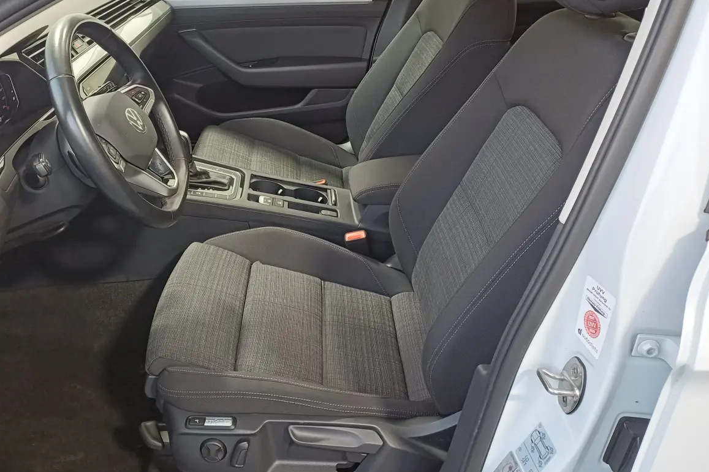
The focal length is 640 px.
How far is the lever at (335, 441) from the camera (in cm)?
97.5
